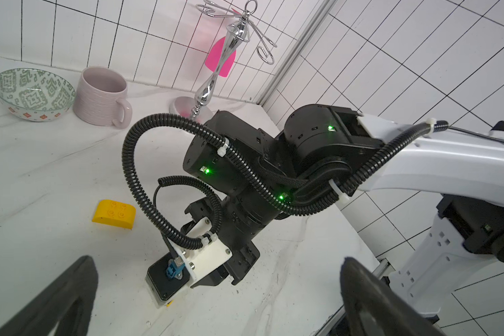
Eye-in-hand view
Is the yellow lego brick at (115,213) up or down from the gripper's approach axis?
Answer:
down
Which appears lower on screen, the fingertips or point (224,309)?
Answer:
point (224,309)
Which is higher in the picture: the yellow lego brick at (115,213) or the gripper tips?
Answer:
the yellow lego brick at (115,213)
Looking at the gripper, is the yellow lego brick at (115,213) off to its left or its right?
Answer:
left
